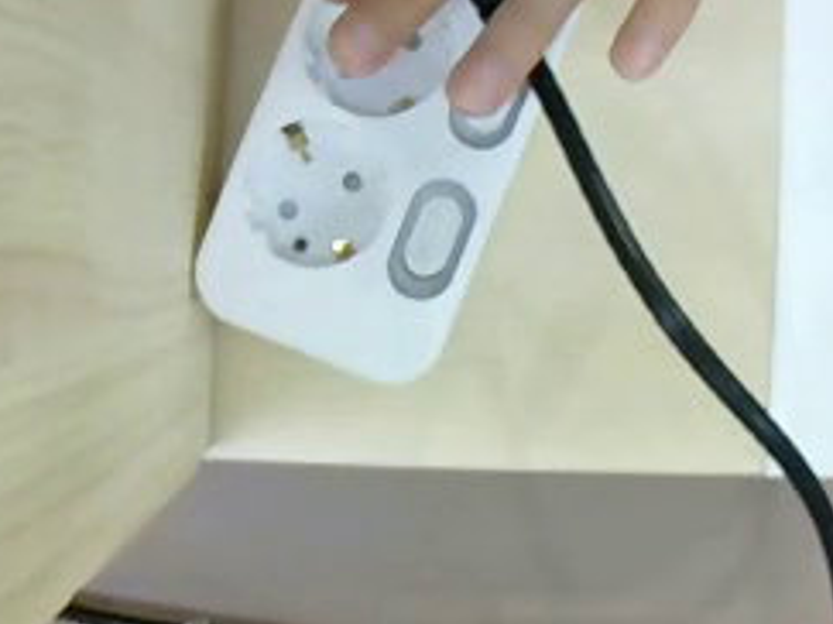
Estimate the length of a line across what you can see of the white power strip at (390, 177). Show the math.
Actual size ~ 6.8 cm
Opposite edges: (251, 122), (493, 219)
Apparent size = sqrt((493 - 251)**2 + (219 - 122)**2) = 261 px
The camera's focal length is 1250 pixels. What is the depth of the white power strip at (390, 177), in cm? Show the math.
Depth = focal length * actual size / apparent size = 1250 * 6.8 / 261 = 32.6 cm
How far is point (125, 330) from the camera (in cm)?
25.5
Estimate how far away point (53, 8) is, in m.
0.191
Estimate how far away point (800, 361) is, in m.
0.367
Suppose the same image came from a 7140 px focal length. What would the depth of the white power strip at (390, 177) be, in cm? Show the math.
Depth = focal length * actual size / apparent size = 7140 * 6.8 / 261 = 186.0 cm
